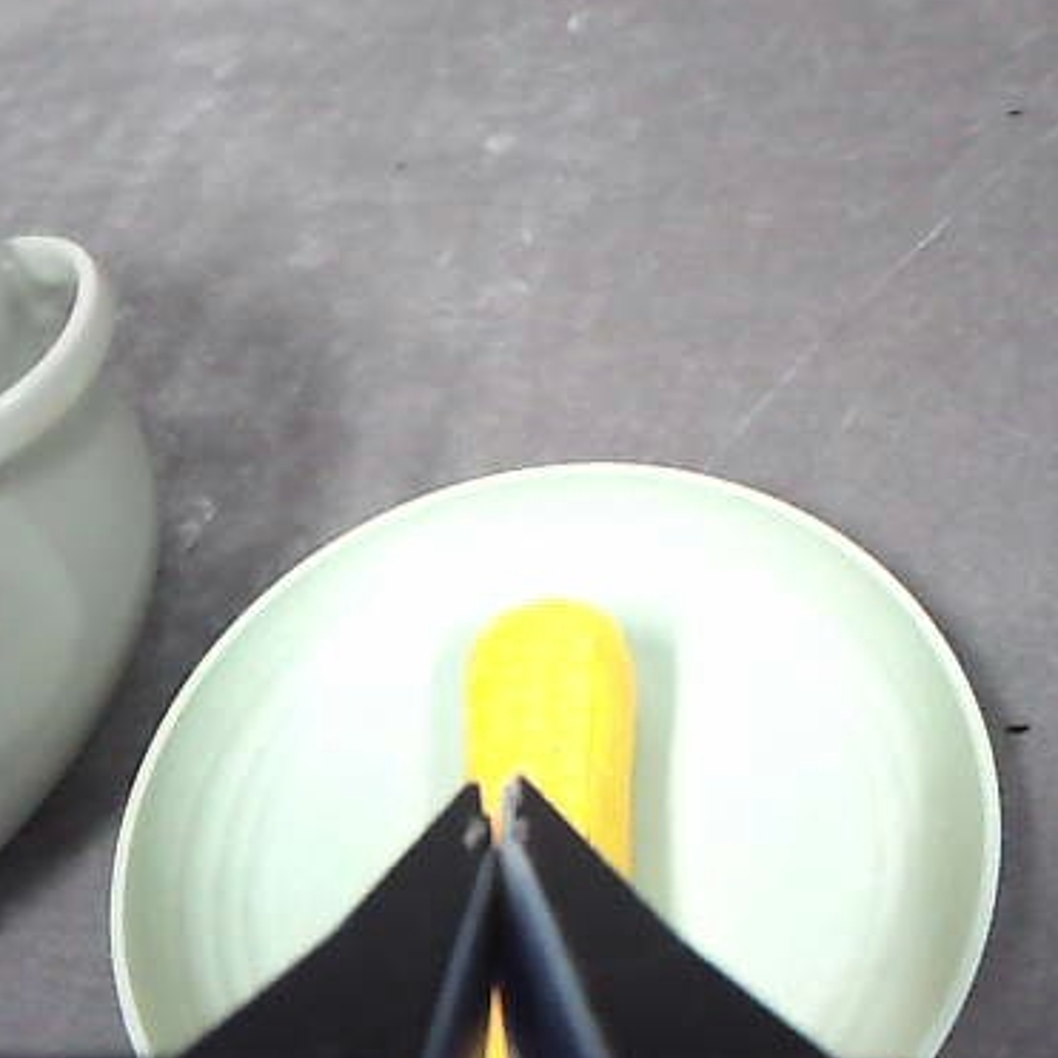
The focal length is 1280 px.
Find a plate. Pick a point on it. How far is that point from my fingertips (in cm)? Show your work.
Where the fingertips would meet: at (497, 814), depth ≈ 13.4 cm
Plate: at (819, 745), depth ≈ 30.5 cm
Forward = object depth − fingertip depth = 30.5 − 13.4 = 17.1 cm
Right of the fingertips ≈ 7.6 cm
Down from the fingertips ≈ 1.7 cm
Distance = √(forward² + right² + down²) = √(17.1² + 7.6² + 1.7²) = 18.8 cm
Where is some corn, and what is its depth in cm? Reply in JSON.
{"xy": [554, 700], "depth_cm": 28.7}
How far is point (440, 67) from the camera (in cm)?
54.9
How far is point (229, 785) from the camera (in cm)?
33.0
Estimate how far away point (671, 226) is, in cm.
44.6
